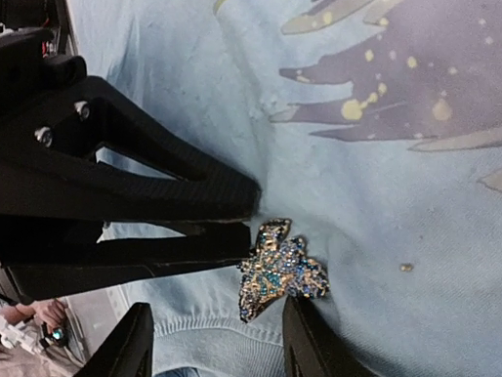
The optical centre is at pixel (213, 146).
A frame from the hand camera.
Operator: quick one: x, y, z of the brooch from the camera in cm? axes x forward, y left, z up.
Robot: (9.4, -1.9, -3.6)
